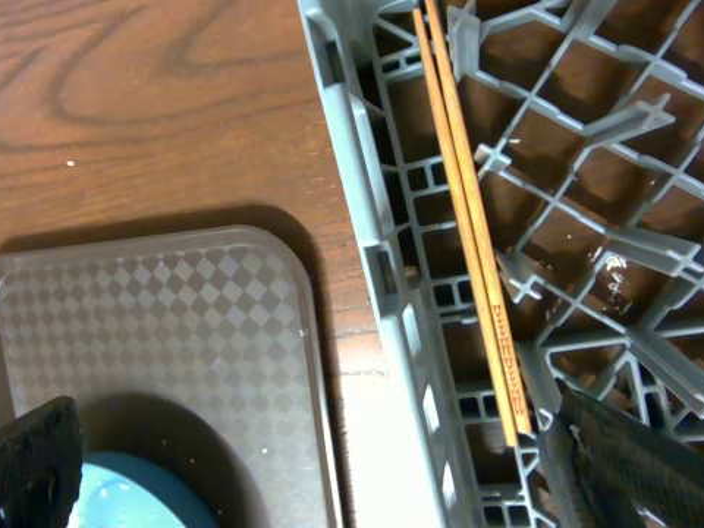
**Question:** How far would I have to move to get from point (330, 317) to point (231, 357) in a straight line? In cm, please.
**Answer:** roughly 7.9 centimeters

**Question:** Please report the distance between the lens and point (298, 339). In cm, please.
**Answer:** roughly 31.3 centimeters

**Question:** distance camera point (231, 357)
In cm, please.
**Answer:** roughly 32.7 centimeters

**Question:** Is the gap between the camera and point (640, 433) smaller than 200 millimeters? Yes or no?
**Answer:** yes

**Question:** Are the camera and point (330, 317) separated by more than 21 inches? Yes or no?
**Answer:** no

